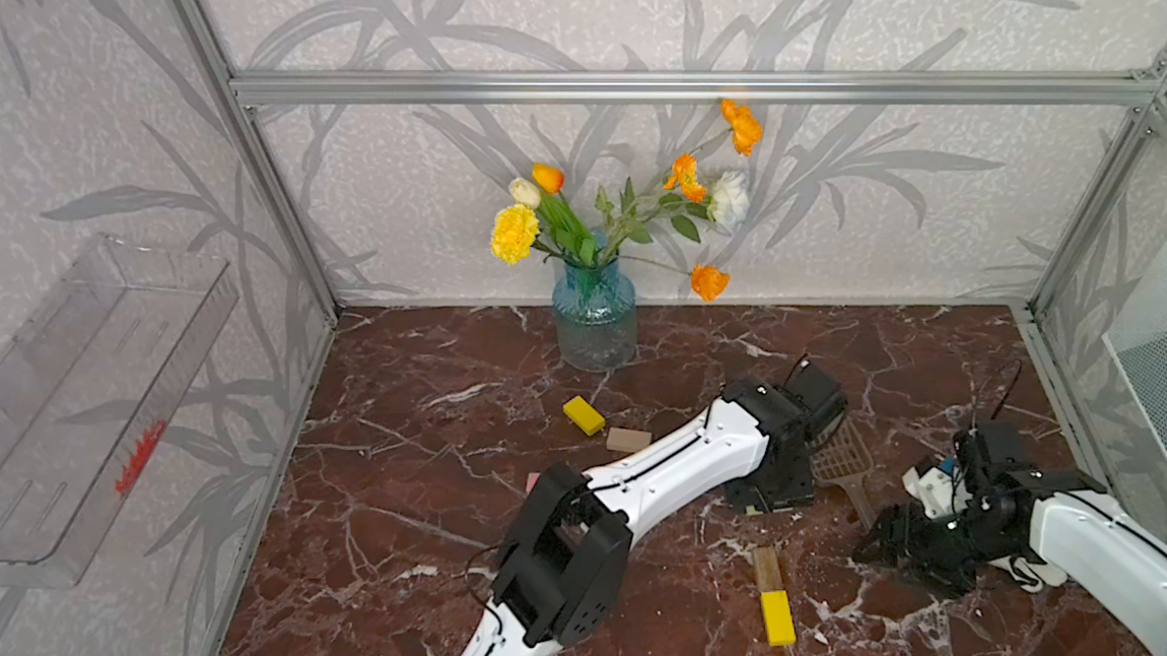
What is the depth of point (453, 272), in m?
1.226
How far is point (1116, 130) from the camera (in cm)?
103.3
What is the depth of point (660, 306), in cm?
123.1
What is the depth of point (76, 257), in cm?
73.7
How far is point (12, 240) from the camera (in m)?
0.666
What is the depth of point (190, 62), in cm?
90.9
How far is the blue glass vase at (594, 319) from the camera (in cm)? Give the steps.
Real size ≈ 12.3 cm
Endpoints: (552, 319), (637, 319)
Size in the image = 637 - 552 = 85 px
Focal length ≈ 750 px
Depth = focal length × real size / size in the image = 750 × 12.3 / 85 = 108.5 cm
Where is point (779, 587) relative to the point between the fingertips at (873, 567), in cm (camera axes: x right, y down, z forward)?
-10.2, 3.5, 4.0
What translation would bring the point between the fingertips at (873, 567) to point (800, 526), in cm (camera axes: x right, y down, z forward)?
-6.3, -2.4, 11.2
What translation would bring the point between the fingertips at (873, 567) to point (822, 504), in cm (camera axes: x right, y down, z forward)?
-3.0, -5.0, 12.9
